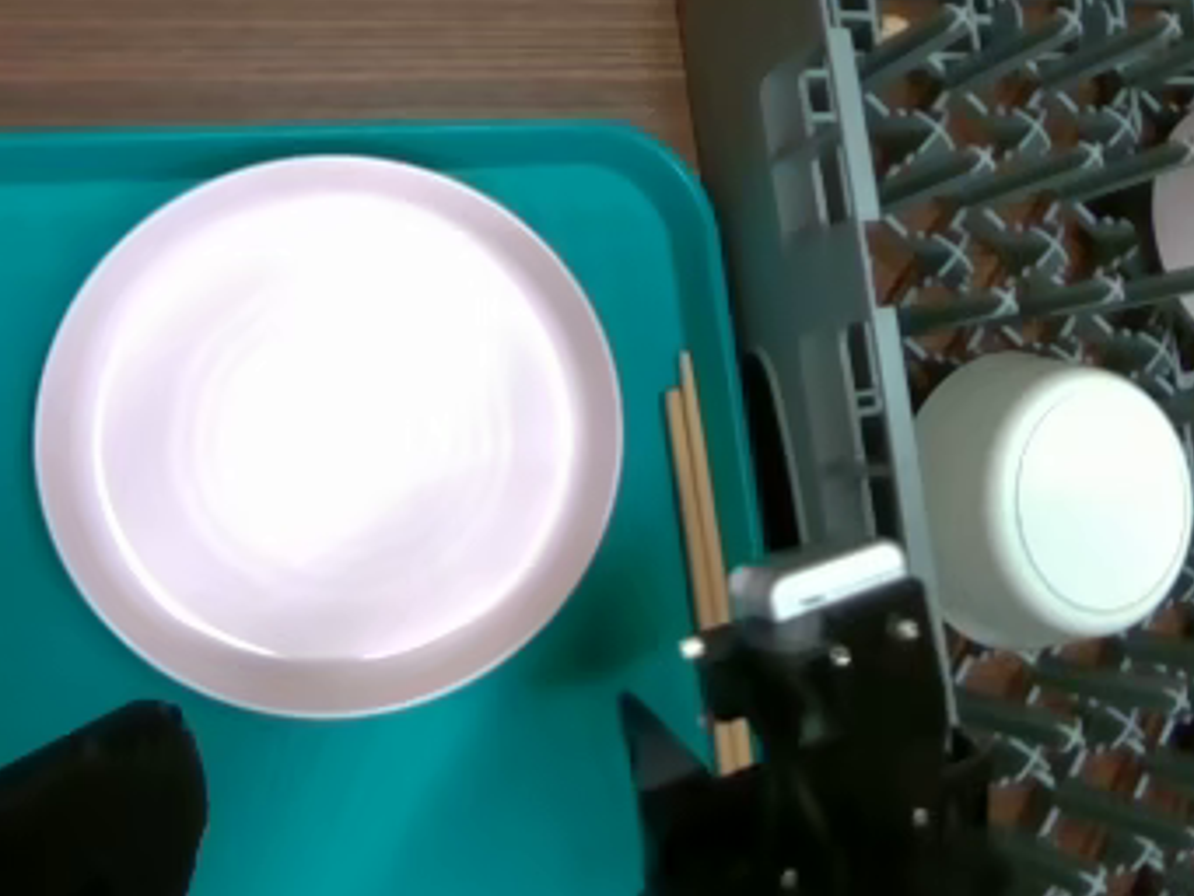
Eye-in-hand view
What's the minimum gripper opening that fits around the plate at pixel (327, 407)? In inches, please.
7.3 in.
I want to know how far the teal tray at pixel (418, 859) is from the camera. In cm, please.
39.1 cm.
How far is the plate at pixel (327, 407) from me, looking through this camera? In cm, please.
39.2 cm.
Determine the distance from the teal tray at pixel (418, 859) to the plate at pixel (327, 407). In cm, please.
15.9 cm.
